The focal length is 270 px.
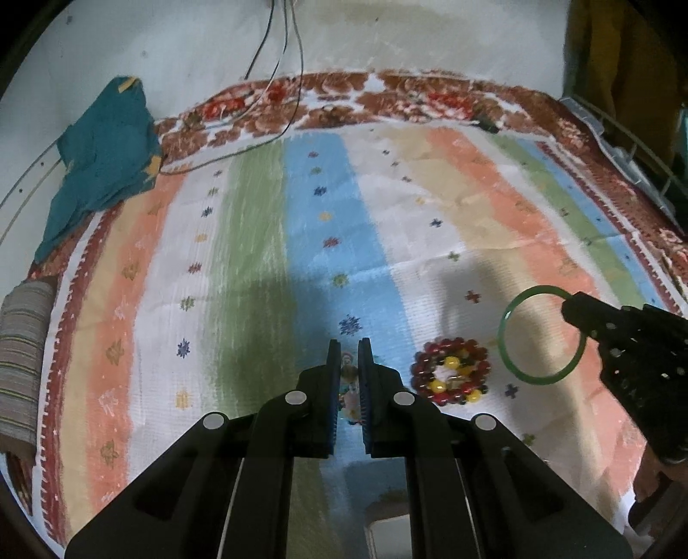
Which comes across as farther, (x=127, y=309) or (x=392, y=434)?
(x=127, y=309)

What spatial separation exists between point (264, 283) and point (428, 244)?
0.21 meters

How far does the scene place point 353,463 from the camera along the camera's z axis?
0.19 metres

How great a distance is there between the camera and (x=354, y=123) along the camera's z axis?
0.56 metres

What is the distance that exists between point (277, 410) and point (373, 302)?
0.22 meters

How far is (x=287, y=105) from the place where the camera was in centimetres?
60.9

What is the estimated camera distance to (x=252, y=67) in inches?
22.90

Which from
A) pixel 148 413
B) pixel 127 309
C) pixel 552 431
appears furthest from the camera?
pixel 127 309

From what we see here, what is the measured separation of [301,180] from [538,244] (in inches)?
15.53

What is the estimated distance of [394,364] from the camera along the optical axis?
0.24 meters

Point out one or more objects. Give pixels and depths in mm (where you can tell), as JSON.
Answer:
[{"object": "striped roll", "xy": [21, 366]}, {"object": "striped cloth", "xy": [257, 257], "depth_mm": 321}, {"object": "teal cloth", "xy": [102, 158]}]

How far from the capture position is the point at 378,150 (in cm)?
47.1

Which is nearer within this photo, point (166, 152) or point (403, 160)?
point (403, 160)

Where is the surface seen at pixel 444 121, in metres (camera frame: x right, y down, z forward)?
(0.254, -0.431, 0.572)

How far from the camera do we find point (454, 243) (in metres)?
0.32

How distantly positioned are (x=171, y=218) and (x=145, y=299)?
169 mm

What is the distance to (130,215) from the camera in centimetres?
39.7

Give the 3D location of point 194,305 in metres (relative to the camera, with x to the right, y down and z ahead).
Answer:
(-0.186, 0.027, 0.279)
